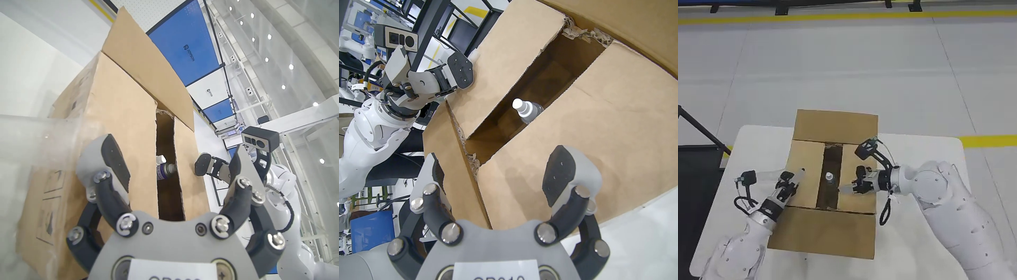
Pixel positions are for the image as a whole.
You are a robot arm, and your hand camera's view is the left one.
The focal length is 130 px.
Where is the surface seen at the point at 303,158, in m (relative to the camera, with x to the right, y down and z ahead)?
(6.995, 0.986, 6.281)

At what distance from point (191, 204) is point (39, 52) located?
0.438 m

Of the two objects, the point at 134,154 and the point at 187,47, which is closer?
the point at 134,154

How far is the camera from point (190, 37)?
2028 millimetres

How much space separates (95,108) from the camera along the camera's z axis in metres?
0.130

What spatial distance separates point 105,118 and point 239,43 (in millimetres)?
9791

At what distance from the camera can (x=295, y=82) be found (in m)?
5.812

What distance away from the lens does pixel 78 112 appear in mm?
127

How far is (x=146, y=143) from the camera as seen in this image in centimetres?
18.4

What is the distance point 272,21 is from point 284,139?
236.91 inches

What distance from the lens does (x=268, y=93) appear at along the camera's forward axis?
6.529m

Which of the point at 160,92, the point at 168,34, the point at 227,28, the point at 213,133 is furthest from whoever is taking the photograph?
the point at 227,28

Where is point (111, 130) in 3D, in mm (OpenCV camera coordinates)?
(-69, -11, 140)

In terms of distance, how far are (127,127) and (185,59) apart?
272.7cm

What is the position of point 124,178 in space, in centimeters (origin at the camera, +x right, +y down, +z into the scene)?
(-3.5, 2.8, 9.0)

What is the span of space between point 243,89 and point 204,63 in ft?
18.950

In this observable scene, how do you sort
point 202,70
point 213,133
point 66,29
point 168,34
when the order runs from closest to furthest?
point 66,29
point 168,34
point 202,70
point 213,133

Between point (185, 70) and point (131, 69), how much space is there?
2825 mm

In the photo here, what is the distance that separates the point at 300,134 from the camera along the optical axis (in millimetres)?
6331

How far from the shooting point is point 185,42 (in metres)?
2.099

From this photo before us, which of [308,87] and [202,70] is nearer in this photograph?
[202,70]

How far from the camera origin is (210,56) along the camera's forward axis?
241.8cm

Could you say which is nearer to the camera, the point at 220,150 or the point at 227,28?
the point at 220,150
